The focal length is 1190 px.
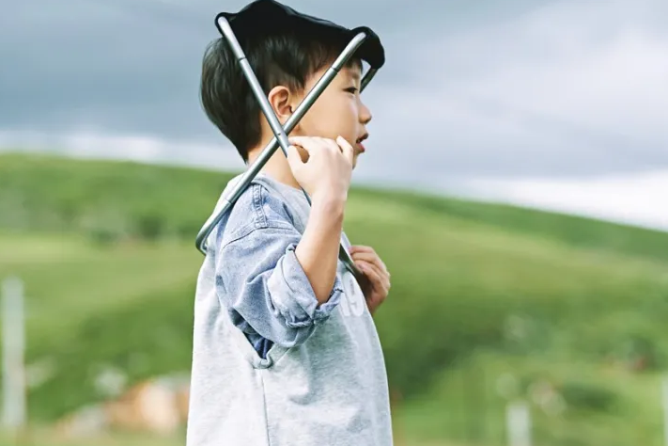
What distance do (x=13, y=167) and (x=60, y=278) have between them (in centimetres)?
311

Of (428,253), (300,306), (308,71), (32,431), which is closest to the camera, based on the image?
(300,306)

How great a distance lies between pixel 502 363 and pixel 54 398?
5.00 m

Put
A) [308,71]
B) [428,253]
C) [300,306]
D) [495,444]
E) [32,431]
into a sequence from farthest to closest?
1. [428,253]
2. [495,444]
3. [32,431]
4. [308,71]
5. [300,306]

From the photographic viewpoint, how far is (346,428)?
5.19ft

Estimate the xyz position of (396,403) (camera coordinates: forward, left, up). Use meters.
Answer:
(11.48, -0.60, -1.73)

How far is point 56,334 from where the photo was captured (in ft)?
37.7

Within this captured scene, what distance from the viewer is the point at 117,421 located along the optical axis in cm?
1042

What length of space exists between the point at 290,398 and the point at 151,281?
11065 millimetres

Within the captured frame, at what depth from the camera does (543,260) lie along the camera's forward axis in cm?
1544

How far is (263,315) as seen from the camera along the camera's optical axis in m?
1.52

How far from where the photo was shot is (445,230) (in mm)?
15524

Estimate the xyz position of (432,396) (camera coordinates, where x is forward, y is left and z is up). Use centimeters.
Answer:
(1216, -100, -176)

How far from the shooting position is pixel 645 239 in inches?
681

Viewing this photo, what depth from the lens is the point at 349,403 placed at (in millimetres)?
1597

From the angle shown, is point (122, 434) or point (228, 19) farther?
point (122, 434)

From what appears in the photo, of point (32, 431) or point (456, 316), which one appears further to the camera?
point (456, 316)

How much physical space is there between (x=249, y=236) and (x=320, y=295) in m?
0.15

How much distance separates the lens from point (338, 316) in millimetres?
1614

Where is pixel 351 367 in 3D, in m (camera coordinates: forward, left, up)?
(1.61, -0.02, -0.19)

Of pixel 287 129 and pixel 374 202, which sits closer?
pixel 287 129

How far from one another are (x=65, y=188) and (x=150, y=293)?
3072 mm

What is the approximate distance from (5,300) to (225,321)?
10526mm
